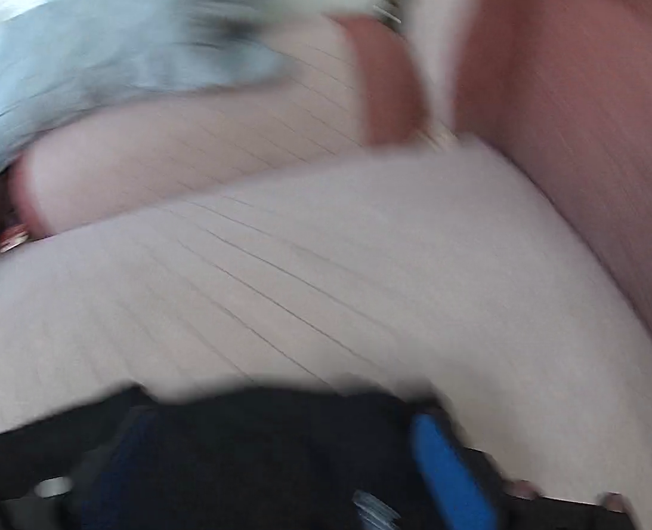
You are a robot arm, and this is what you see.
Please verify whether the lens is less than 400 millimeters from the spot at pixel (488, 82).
No
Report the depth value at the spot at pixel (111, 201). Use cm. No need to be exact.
Seen from the camera, the spot at pixel (111, 201) lies at a depth of 59 centimeters.
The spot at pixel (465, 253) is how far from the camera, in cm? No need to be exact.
From the lens, the spot at pixel (465, 253) is about 33 centimeters away.
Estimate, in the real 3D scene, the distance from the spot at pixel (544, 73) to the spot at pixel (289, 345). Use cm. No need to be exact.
The distance from the spot at pixel (544, 73) to the spot at pixel (289, 345) is 49 centimeters.
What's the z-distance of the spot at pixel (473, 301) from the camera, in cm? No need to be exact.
The estimated depth of the spot at pixel (473, 301) from the camera is 28 centimeters.
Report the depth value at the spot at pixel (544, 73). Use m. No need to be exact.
The estimated depth of the spot at pixel (544, 73) from the camera is 0.40 meters.
